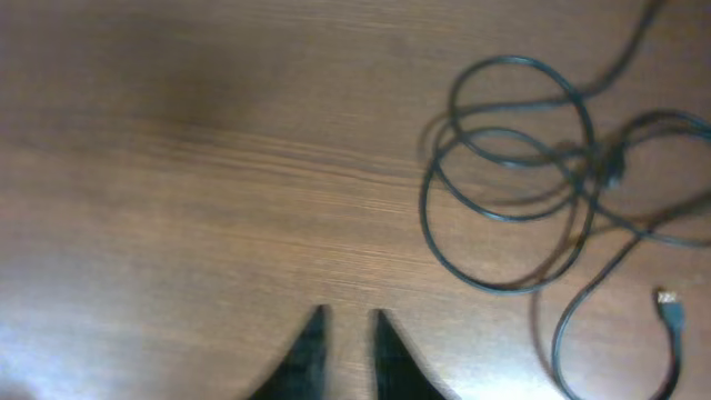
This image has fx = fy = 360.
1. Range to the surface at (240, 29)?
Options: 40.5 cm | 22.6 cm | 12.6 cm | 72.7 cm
40.5 cm
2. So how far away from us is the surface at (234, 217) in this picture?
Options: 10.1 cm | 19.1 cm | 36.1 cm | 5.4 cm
36.1 cm
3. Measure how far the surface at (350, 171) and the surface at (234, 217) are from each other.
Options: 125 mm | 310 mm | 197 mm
125 mm
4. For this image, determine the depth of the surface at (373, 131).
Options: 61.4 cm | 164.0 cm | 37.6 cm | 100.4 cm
37.6 cm
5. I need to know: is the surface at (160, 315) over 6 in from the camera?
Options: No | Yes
Yes
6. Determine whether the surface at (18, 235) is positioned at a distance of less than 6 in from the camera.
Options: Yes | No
No
